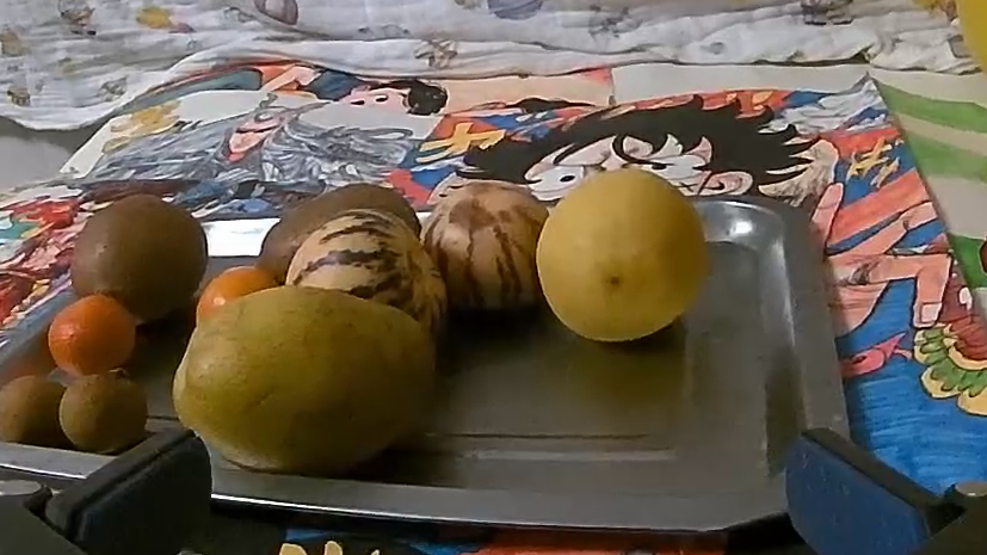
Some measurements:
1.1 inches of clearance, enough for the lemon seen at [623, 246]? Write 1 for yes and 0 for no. 0
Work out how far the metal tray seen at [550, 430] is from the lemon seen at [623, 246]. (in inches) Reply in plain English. Close to 2.4 inches.
